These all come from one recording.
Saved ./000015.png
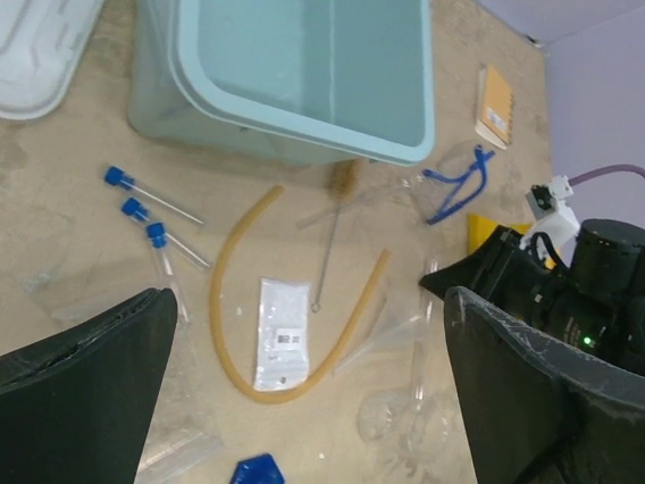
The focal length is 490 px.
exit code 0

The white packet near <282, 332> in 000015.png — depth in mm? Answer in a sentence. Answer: The white packet near <282, 332> in 000015.png sits about 437 millimetres away.
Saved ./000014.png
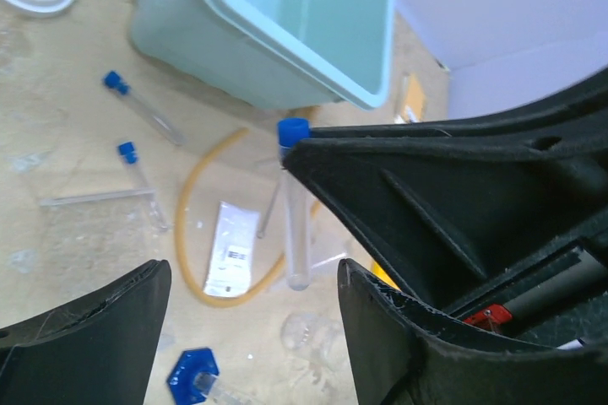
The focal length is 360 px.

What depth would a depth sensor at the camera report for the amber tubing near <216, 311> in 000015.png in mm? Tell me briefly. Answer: Looks like 399 millimetres.
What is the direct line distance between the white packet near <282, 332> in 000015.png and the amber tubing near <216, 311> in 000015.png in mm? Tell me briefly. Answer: 68 millimetres or so.
